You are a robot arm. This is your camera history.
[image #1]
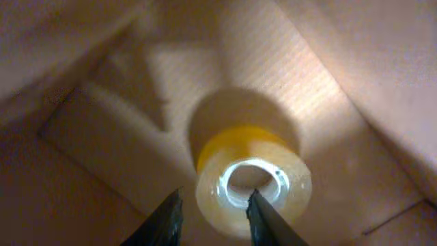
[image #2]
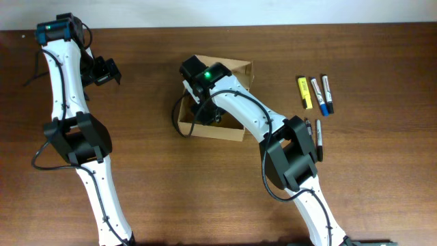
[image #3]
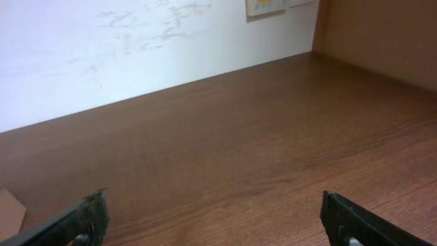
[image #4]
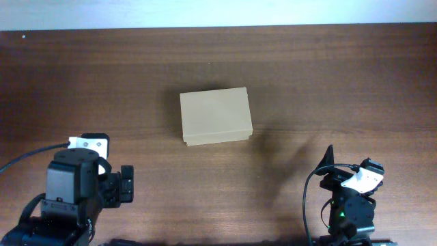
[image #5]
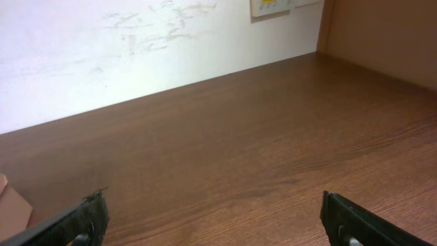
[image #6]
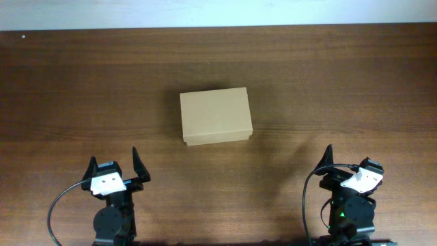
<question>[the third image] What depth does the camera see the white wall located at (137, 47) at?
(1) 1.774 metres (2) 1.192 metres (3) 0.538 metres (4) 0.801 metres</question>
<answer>(3)</answer>
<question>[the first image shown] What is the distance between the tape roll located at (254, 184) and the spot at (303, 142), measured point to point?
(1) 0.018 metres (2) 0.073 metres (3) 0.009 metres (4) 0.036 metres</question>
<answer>(4)</answer>
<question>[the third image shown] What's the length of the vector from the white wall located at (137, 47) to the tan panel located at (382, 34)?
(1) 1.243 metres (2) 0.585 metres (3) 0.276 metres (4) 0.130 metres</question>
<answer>(2)</answer>
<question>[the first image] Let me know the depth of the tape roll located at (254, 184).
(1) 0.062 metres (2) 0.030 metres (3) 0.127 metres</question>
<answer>(3)</answer>
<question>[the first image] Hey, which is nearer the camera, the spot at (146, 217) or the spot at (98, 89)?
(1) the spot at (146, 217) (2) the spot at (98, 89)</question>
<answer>(2)</answer>
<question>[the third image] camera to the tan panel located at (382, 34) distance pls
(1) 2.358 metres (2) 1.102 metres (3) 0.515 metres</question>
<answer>(3)</answer>
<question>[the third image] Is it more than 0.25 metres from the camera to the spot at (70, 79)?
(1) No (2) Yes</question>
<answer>(2)</answer>
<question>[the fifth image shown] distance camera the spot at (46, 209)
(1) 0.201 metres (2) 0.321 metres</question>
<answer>(2)</answer>
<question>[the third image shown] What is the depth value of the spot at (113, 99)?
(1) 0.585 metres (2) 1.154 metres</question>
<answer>(1)</answer>
